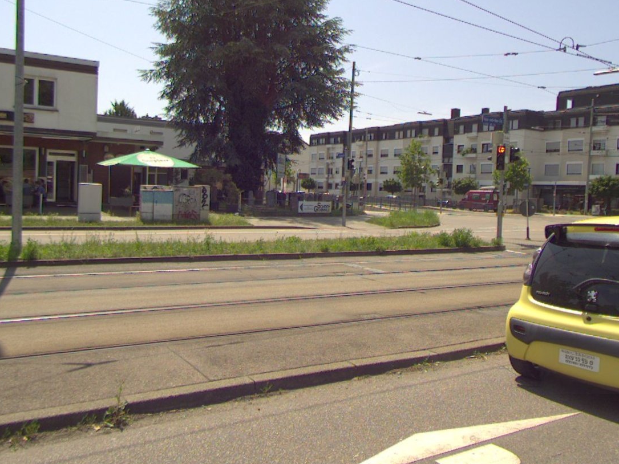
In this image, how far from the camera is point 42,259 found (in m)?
9.70

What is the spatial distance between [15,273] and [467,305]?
6.85 meters

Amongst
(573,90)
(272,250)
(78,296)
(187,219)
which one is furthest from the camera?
(573,90)

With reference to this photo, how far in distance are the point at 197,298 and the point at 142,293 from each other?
29.0 inches

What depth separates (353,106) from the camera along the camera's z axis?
45.6m

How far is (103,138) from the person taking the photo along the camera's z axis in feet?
97.3

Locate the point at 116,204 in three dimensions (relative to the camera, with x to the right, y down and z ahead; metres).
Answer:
(-9.90, -1.37, 28.29)

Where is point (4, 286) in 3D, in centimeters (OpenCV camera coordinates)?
(-429, 73, 773)

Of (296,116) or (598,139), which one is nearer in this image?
(296,116)

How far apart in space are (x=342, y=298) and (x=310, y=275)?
1.86m

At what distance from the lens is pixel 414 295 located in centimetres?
845

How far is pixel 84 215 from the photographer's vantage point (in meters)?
21.2

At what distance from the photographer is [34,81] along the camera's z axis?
81.7 ft

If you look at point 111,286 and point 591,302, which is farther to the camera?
point 111,286

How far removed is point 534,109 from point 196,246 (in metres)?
72.1

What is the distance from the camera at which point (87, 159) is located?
2939 centimetres

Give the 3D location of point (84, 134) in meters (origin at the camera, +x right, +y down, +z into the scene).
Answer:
(-10.69, -4.45, 26.04)

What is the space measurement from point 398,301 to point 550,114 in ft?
241

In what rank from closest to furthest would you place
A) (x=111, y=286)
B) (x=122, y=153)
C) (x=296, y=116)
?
(x=111, y=286), (x=122, y=153), (x=296, y=116)

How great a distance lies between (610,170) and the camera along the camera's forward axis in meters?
67.3

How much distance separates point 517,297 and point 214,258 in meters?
7.24

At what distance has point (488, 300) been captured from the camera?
26.9 feet

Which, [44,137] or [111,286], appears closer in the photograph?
[111,286]
